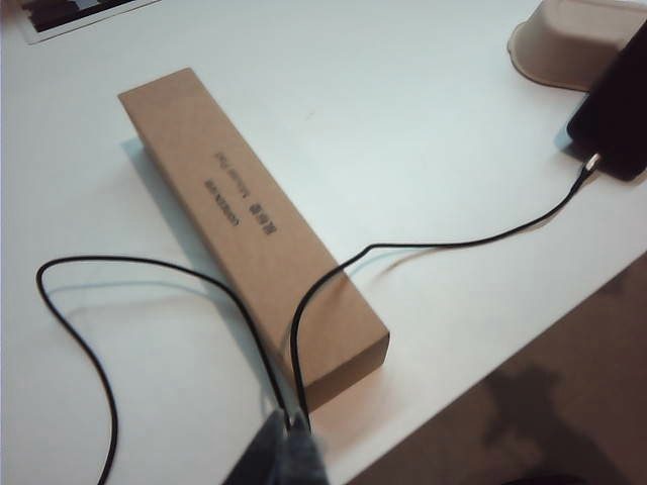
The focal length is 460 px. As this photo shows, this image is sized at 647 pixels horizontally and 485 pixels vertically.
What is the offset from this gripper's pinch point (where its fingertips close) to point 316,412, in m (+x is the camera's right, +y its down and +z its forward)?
(-0.002, 0.082, 0.230)

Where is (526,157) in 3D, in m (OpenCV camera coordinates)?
(0.191, -0.085, 0.454)

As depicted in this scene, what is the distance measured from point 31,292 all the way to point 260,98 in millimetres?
276

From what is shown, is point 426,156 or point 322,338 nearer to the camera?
point 322,338

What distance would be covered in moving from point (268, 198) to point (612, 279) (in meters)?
0.29

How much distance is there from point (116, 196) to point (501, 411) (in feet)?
3.11

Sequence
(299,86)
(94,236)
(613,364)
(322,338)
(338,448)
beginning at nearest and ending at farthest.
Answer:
(322,338)
(338,448)
(94,236)
(299,86)
(613,364)

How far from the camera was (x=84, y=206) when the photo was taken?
0.40 m

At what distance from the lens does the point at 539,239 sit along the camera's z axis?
0.41 metres

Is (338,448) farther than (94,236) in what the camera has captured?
No

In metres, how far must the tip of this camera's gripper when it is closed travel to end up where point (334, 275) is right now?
0.21

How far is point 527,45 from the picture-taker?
20.01 inches

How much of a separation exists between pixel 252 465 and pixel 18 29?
24.74 inches

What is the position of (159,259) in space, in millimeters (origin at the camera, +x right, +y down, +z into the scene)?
(-143, 13, 380)

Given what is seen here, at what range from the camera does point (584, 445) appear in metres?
1.01

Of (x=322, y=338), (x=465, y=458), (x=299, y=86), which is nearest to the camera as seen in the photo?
(x=322, y=338)

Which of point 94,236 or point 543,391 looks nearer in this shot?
point 94,236

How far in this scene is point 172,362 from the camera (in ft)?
1.11

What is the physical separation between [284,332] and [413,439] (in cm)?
12.3

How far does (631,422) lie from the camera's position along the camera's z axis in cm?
103.6

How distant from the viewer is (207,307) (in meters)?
0.36

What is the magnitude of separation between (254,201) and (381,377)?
0.524 feet

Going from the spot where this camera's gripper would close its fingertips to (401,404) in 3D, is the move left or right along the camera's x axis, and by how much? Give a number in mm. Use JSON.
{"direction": "right", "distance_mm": 59}

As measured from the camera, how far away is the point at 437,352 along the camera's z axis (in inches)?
13.80

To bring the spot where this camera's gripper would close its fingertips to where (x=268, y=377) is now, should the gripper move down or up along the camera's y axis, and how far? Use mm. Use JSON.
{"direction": "down", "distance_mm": 60}

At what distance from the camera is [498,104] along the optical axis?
1.605 ft

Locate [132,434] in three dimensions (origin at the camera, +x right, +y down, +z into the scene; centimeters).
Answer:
(-13.5, 13.0, 31.3)
